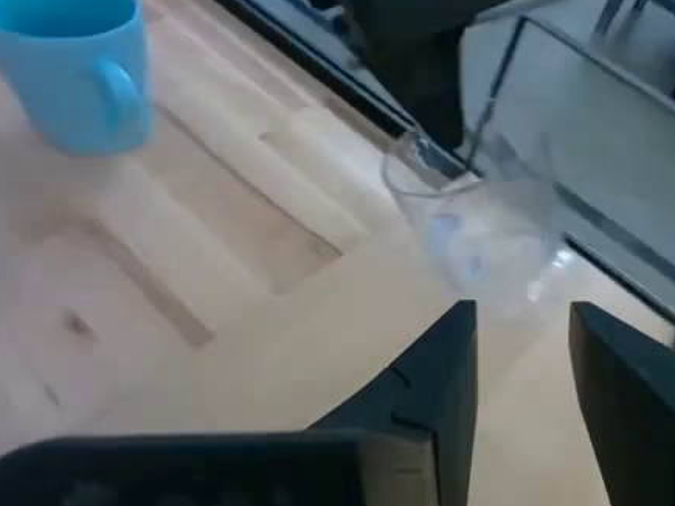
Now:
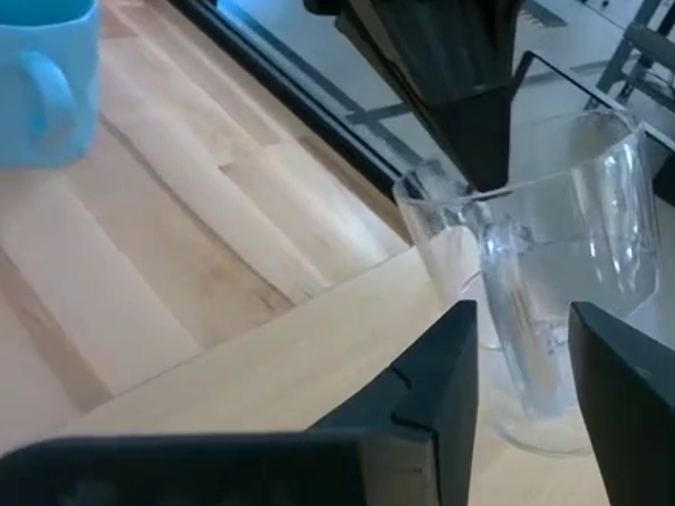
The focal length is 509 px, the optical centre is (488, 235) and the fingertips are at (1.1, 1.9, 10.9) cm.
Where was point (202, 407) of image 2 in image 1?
[274, 350]
